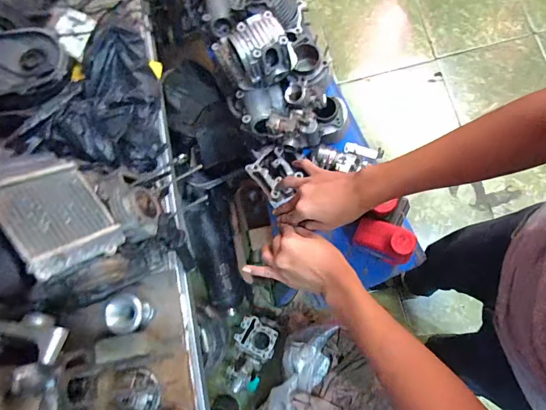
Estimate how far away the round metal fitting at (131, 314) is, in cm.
76.6
